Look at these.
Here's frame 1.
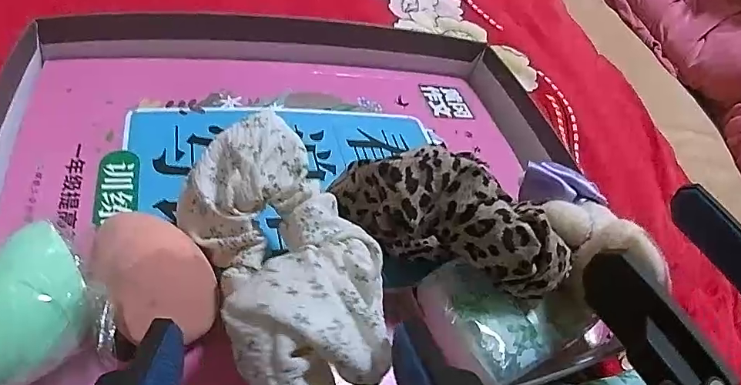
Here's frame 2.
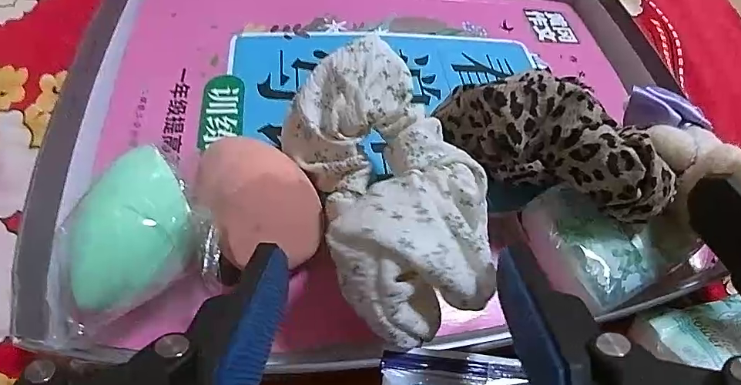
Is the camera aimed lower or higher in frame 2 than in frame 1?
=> lower
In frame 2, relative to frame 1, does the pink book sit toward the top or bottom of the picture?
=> top
